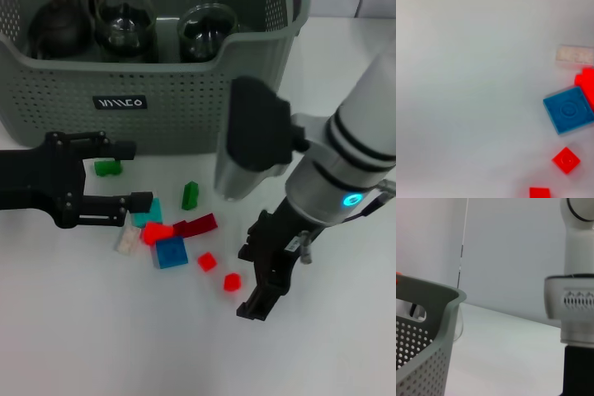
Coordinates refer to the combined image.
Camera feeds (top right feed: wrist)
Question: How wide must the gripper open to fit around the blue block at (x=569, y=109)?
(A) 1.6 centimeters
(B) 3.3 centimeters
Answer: B

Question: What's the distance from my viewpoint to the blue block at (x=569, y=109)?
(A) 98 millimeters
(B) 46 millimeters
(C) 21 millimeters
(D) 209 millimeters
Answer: D

